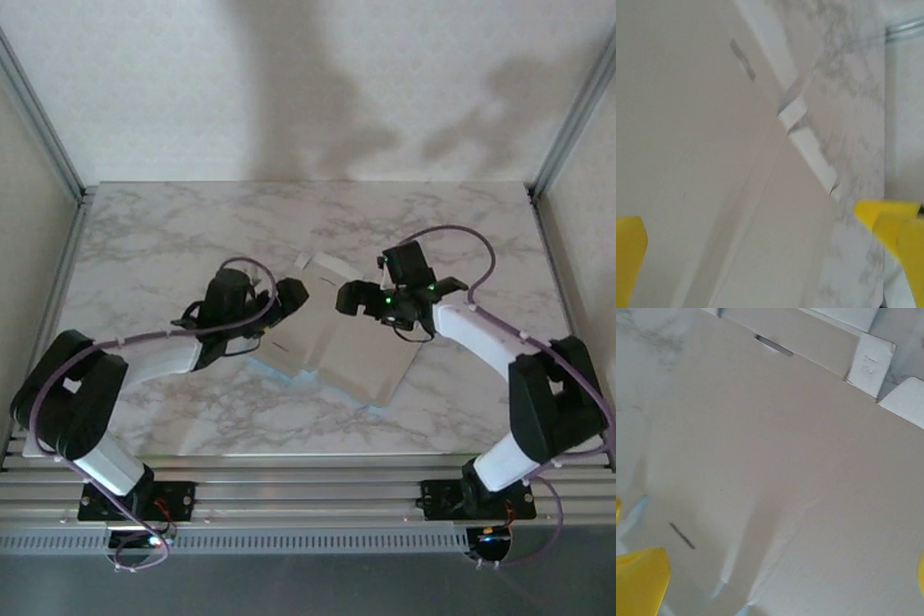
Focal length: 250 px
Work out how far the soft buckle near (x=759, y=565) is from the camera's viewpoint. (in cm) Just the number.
20.7
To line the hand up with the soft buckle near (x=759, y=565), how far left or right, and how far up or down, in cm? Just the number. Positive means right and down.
(-2.8, 9.0)
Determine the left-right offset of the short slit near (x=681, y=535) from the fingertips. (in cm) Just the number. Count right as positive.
-11.1
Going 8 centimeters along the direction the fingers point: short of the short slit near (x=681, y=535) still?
yes
